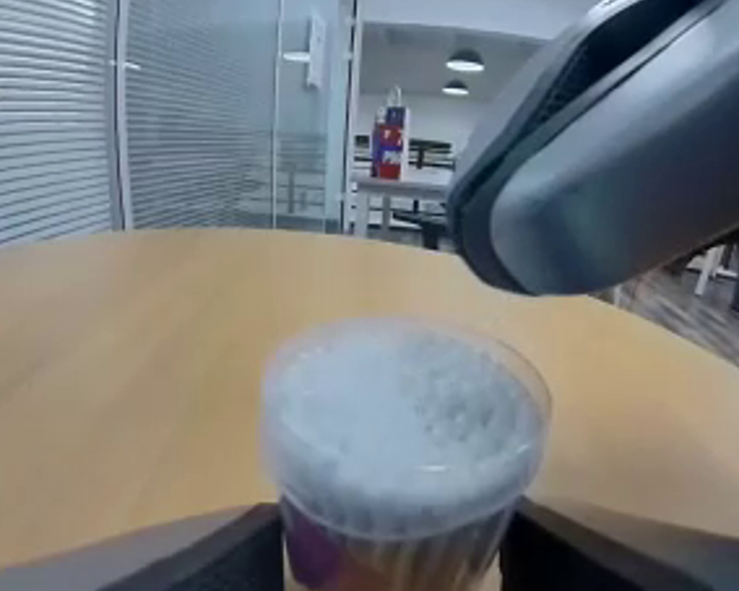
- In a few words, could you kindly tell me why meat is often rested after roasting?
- To help it keep its juices.
- Can you tell if the cotton swab container at (x=404, y=477) is closer to the camera than point (x=53, y=154)?
- Yes.
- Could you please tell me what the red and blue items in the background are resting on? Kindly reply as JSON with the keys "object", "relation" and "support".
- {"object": "red and blue items", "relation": "on", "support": "white table"}
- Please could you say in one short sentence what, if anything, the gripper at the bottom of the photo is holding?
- It appears to be holding a clear round container filled with many small white-tipped items.
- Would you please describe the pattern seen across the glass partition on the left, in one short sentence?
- It has thin horizontal stripes, like closed window blinds.
